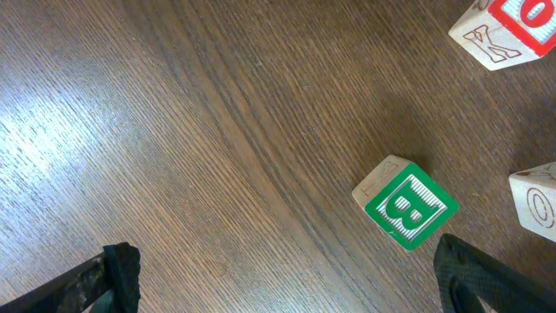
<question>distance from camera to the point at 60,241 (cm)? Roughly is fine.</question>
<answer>The point at 60,241 sits about 21 centimetres away.</answer>
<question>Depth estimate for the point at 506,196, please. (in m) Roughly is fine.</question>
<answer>0.18 metres, roughly.</answer>
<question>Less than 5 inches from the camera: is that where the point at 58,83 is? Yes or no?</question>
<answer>no</answer>
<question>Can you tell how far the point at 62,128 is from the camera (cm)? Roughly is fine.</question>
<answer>Somewhere near 19 centimetres.</answer>
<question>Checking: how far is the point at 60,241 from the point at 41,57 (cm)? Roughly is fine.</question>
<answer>It's about 13 centimetres.</answer>
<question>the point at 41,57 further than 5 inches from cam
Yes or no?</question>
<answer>yes</answer>
